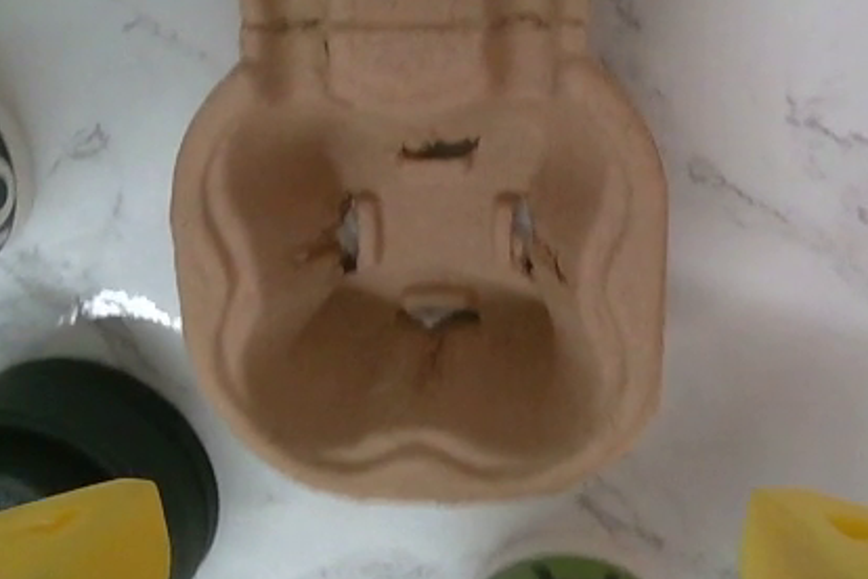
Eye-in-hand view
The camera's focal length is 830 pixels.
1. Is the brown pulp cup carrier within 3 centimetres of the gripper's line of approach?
yes
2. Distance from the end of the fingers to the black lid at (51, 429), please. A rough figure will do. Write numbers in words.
sixteen centimetres
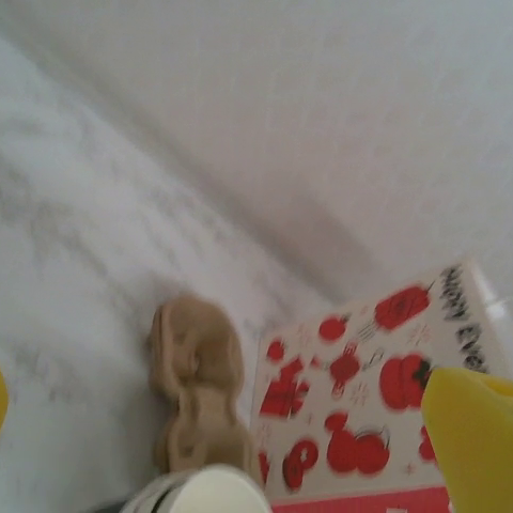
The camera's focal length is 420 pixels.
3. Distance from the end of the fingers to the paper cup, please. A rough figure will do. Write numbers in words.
eighteen centimetres
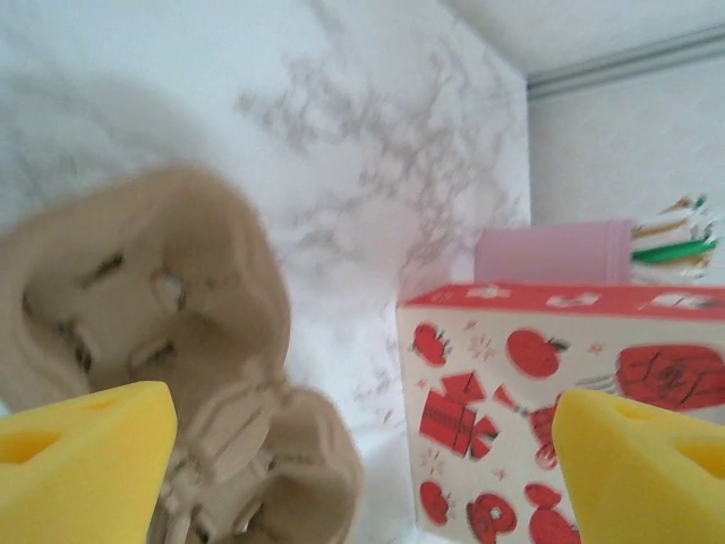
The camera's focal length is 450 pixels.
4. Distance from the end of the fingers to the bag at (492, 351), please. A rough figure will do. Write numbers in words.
twenty-six centimetres
